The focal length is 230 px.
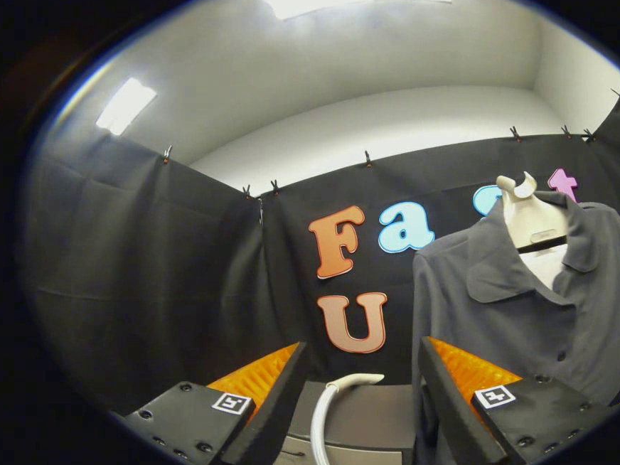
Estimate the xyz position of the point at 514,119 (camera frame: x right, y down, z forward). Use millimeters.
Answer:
(1297, -960, 933)

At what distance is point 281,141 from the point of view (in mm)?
1678

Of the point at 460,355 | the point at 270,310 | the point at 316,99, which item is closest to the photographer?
the point at 460,355

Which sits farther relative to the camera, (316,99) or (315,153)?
(316,99)

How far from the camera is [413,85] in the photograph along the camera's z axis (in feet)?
4.54

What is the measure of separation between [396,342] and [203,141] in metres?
2.44

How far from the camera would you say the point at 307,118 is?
166.1 centimetres

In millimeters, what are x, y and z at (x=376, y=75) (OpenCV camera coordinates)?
(404, -1406, 1344)

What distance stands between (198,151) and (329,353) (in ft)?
7.81

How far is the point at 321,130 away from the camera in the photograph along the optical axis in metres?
1.52

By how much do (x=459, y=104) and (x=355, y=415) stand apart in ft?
6.38

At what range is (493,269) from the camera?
22.7 cm

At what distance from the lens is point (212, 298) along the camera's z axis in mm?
830

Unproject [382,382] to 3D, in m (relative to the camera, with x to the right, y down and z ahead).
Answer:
(0.283, 0.769, 0.802)

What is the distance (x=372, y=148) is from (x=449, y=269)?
1.19m

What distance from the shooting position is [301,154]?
150.0 cm

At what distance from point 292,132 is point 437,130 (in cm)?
105.0

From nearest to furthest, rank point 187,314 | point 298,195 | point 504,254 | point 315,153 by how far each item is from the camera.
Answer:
point 504,254 → point 187,314 → point 298,195 → point 315,153

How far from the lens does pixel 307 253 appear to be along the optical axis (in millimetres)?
1128

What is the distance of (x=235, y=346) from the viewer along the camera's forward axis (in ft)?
2.71

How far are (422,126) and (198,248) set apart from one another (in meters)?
1.41

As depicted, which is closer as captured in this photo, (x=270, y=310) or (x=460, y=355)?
(x=460, y=355)
